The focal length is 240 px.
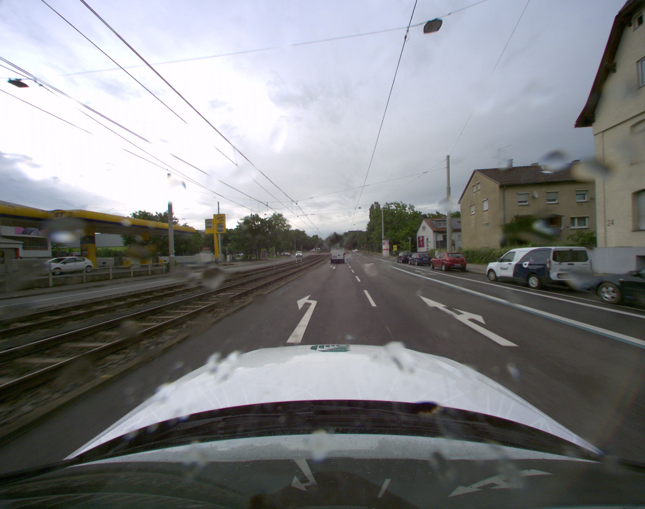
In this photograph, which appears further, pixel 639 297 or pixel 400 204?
pixel 400 204

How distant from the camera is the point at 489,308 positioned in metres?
6.56

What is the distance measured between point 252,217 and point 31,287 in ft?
160

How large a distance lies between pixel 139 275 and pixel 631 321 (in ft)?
98.0

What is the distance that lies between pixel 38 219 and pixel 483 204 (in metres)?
42.9

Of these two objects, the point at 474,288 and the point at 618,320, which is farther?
the point at 474,288

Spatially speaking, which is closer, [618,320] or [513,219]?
[618,320]

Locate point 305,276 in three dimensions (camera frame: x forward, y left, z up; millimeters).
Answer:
(16608, 1508, -1570)

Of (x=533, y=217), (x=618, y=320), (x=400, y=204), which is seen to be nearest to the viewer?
(x=618, y=320)

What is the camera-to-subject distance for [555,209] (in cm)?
2497

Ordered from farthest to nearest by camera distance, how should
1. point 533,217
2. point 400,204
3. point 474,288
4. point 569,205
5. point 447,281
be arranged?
point 400,204 > point 569,205 > point 533,217 > point 447,281 > point 474,288

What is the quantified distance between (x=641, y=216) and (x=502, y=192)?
15.3 meters

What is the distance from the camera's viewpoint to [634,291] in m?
6.50

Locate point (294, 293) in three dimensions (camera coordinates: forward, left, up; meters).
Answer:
(9.56, 1.28, -1.57)

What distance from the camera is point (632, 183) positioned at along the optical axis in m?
11.5

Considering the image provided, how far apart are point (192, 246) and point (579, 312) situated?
65881 millimetres

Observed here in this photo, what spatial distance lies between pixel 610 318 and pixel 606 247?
11.3m

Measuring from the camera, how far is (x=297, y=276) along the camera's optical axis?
51.5 feet

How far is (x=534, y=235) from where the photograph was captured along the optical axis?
22.2 metres

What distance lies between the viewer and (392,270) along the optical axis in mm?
21343

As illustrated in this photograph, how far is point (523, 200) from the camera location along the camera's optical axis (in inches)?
1005

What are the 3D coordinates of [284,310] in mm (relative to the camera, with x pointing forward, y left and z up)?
(6627, 1160, -1556)

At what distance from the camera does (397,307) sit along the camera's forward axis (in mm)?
6621
